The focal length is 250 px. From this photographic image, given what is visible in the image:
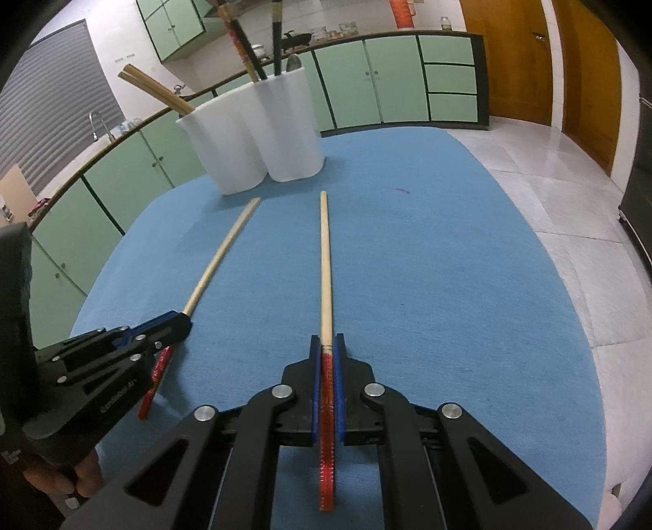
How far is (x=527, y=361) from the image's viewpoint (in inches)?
3.58

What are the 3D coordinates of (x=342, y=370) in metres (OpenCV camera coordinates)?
(0.006, 0.035, 0.089)

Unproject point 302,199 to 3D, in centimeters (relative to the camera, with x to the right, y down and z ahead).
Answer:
(-2.3, -7.5, 23.1)

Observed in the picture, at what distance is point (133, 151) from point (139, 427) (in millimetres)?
1637

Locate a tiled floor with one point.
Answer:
(549, 171)

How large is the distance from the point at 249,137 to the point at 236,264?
0.147m

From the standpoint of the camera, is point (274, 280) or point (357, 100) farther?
point (357, 100)

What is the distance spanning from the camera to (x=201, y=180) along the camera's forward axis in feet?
1.246

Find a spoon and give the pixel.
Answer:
[292,62]

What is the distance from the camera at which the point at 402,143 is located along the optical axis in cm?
27.0

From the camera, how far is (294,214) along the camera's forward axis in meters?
0.218

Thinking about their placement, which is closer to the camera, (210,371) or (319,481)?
(319,481)

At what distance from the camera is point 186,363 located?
144 mm

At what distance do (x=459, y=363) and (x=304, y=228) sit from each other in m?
0.151

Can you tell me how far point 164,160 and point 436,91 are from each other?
1904 millimetres

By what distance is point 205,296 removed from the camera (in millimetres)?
180

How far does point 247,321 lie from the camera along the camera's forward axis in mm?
154

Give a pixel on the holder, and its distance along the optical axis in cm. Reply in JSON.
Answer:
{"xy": [253, 135], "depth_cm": 22.6}

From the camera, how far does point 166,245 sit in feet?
0.856

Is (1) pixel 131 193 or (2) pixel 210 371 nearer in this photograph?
(2) pixel 210 371
